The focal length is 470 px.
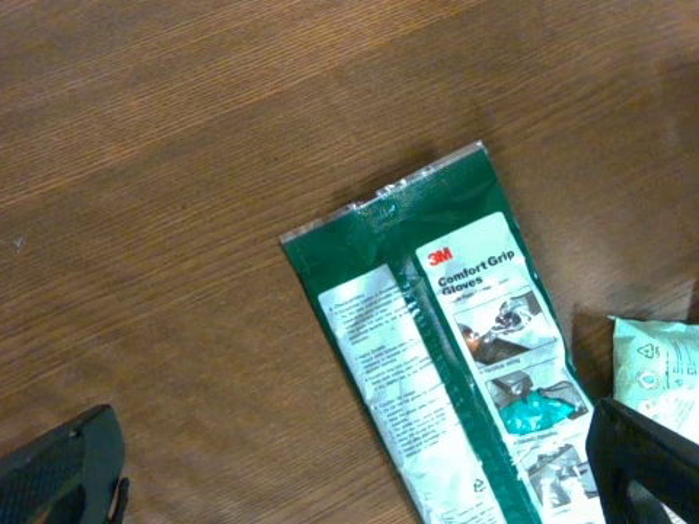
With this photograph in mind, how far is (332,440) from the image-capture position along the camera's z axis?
0.31 m

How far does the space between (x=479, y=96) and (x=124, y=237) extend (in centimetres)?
25.7

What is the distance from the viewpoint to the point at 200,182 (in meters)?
0.31

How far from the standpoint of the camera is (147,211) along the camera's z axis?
31.0 cm

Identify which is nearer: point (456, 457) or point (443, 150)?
point (456, 457)

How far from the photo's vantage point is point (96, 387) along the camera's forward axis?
0.30m

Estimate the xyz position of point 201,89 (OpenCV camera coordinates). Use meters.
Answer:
(-0.098, -0.114, 0.314)

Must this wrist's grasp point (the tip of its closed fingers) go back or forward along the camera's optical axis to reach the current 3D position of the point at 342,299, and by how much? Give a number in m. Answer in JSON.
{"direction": "forward", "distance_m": 0.211}

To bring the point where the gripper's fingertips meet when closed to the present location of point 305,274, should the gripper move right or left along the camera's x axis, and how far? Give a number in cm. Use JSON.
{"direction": "left", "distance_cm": 3.0}

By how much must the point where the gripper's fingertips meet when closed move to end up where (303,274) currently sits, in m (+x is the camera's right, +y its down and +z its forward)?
(-0.031, -0.026, 0.216)

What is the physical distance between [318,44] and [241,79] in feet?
0.19

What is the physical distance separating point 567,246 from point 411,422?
0.530 feet

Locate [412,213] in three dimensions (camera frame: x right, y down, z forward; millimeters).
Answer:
(41, -31, 303)

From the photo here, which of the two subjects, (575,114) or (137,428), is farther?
(575,114)

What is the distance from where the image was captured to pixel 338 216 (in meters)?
0.31

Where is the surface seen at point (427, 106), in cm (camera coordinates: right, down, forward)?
(5.4, -10.6, 32.3)

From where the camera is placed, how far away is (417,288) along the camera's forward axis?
0.30 metres

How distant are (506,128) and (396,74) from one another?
0.277ft

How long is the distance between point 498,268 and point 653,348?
112 millimetres

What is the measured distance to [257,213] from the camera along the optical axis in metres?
0.31

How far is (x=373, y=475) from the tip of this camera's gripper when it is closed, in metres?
0.24

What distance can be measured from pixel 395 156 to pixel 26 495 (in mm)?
284

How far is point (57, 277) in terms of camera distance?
1.001 feet

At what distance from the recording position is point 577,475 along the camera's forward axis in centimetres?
29.4
